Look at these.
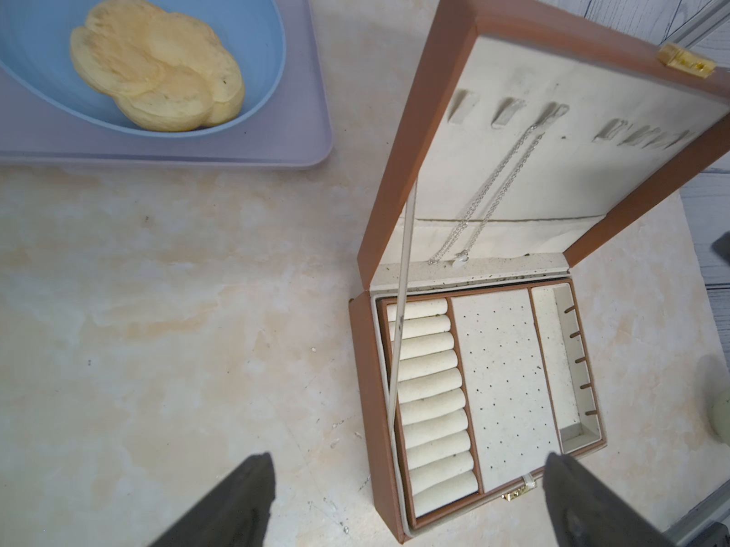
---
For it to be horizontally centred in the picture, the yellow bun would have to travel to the right.
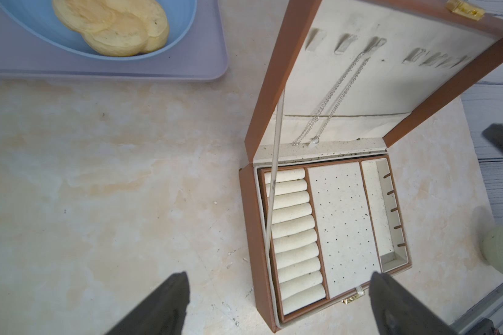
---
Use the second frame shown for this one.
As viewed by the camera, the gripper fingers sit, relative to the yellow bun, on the right.
